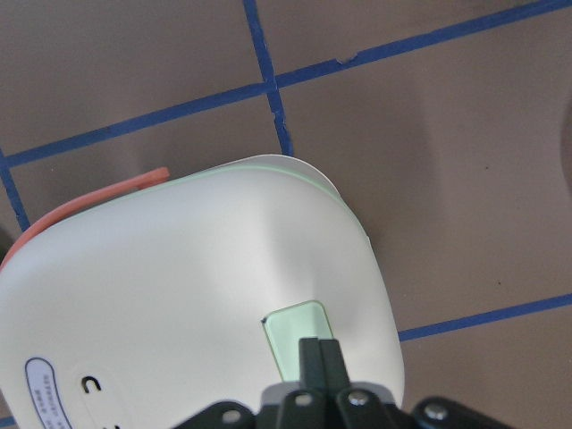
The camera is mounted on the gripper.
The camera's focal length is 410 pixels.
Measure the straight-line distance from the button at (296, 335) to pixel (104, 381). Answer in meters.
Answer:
Best guess: 0.086 m.
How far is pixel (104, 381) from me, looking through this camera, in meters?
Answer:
Roughly 0.178 m.
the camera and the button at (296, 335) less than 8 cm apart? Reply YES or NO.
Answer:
NO
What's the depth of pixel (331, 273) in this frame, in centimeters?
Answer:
Estimated at 16.9 cm.
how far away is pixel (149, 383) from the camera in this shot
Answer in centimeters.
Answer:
Approximately 17.7 cm.
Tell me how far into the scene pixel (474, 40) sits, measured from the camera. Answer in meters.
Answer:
Its depth is about 0.312 m.
